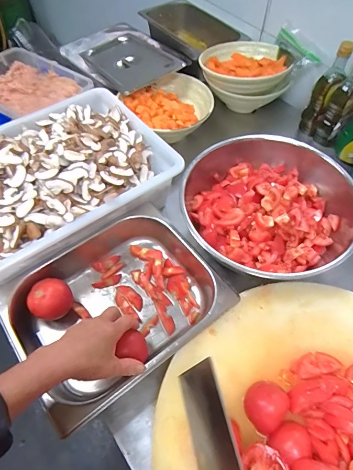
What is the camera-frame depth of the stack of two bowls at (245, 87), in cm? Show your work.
Edges: (199, 65), (292, 65)
Real span across the line of sight ≈ 23.6 cm
Span in the image = 292 - 199 = 93 px
Focal length ≈ 340 px
Distance from the camera = focal length · real span / span in the image = 340 · 23.6 / 93 = 86.3 cm
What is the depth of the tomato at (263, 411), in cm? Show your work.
Edges: (266, 381), (266, 435)
Real span across the line of sight ≈ 7.3 cm
Span in the image = 435 - 381 = 54 px
Distance from the camera = focal length · real span / span in the image = 340 · 7.3 / 54 = 46.0 cm
